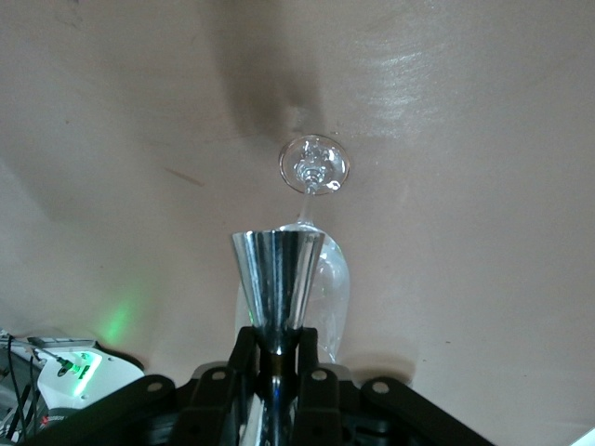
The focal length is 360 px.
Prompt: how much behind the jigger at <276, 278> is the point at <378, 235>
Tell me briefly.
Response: Approximately 0.274 metres.

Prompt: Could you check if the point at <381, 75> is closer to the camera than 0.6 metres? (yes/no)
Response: Yes

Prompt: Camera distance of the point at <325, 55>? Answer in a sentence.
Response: Its depth is about 0.278 metres.

